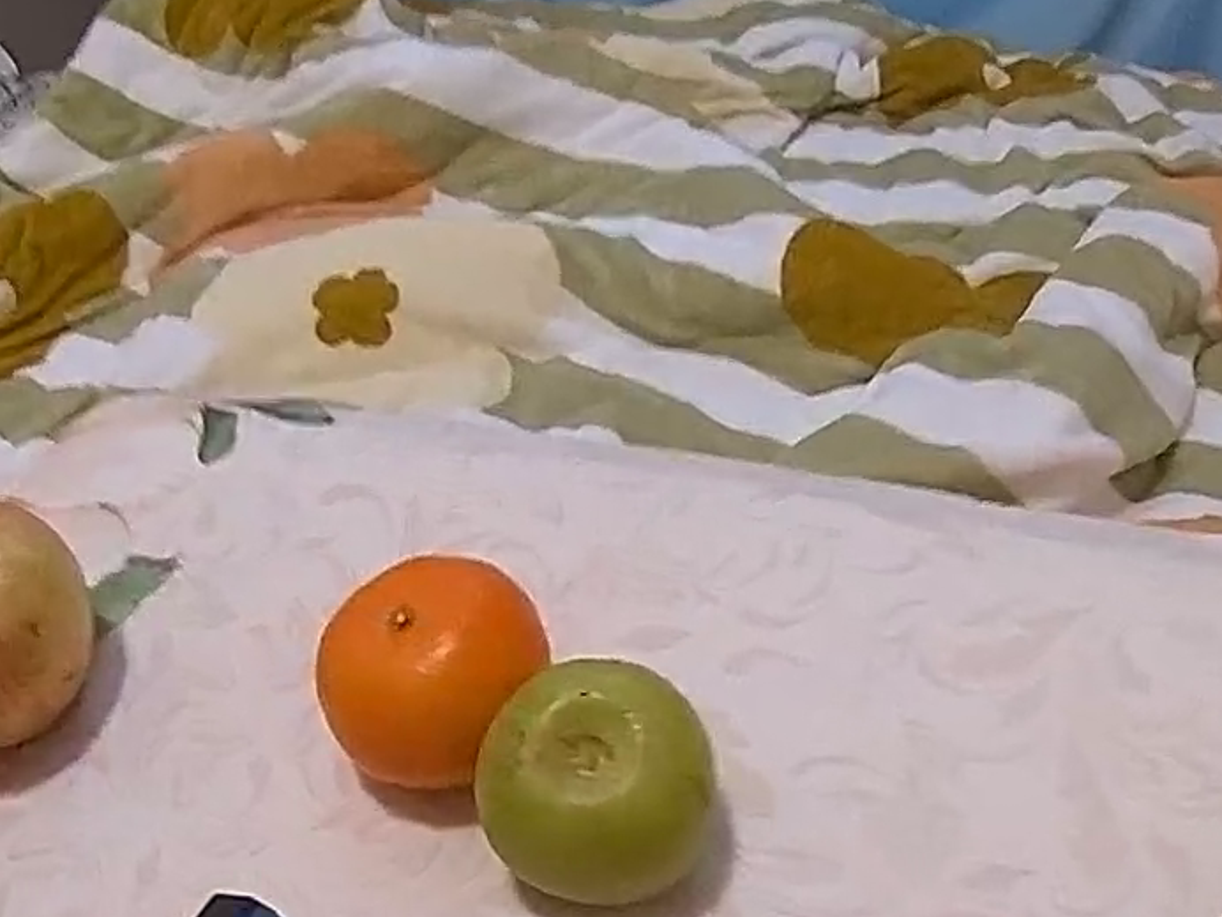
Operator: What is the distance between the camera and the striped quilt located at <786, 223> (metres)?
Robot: About 0.721 m
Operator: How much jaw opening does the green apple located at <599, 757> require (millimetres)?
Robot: About 50 mm
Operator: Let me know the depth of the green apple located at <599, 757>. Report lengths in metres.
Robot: About 0.218 m
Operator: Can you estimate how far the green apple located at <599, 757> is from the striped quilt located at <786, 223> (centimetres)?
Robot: About 58.6 cm
